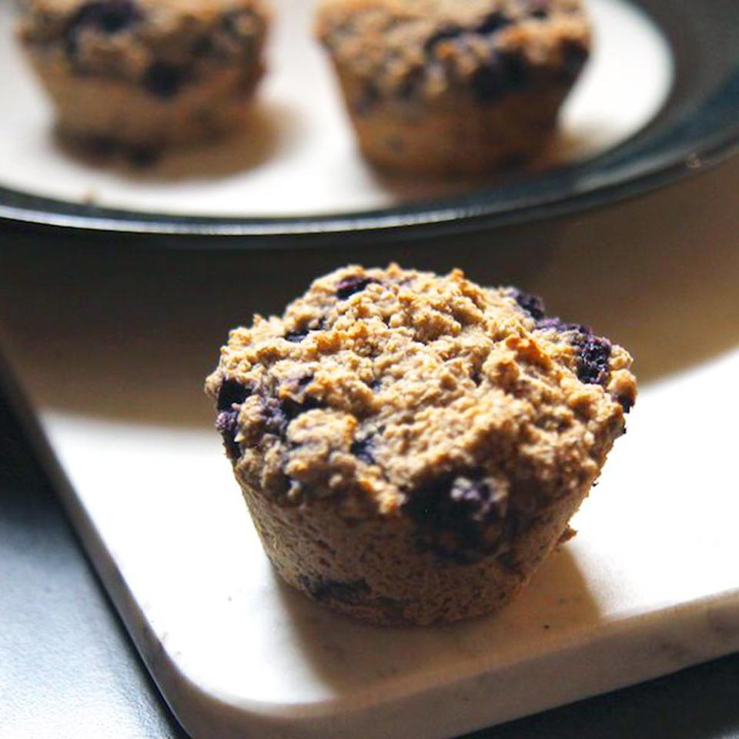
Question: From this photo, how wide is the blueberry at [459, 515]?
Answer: Approx. 0.6 inches

